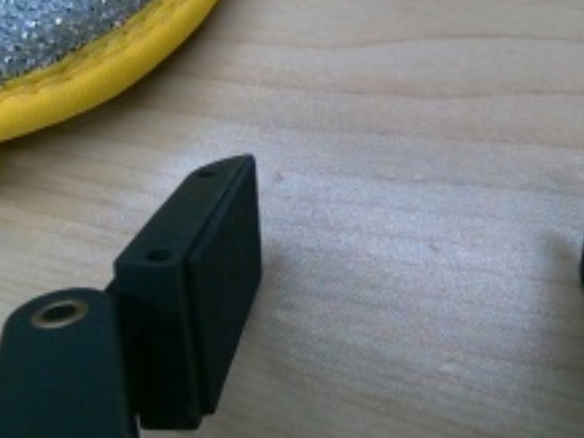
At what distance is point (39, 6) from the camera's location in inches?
4.35

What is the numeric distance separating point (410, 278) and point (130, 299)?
0.180ft

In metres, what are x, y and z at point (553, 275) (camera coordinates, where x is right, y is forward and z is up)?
(0.048, 0.103, -0.011)

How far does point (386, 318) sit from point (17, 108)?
7.6 cm

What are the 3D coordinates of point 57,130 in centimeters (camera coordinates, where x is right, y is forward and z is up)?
(-4.8, 12.9, 1.9)

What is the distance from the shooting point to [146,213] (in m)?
0.118

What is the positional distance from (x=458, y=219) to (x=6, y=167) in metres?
0.091

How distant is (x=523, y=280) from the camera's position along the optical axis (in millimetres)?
104

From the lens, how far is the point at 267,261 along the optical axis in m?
0.112

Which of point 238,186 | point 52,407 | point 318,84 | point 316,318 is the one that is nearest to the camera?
point 52,407

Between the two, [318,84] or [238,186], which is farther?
[318,84]

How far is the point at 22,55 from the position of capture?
11.0 cm

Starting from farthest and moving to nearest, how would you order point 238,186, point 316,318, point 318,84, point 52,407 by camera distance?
1. point 318,84
2. point 316,318
3. point 238,186
4. point 52,407

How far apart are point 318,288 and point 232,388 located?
0.073 feet

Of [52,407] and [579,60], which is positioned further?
[579,60]

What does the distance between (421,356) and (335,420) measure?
1.8cm

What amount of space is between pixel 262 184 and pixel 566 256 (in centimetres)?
6.0

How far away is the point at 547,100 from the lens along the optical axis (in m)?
0.119

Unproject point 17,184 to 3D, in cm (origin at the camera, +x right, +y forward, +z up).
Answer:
(-5.4, 12.4, 0.7)

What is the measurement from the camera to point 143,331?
68mm

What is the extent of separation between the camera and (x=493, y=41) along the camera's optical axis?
12.7cm

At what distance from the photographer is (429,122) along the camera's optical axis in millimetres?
120

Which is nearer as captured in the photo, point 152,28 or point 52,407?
point 52,407
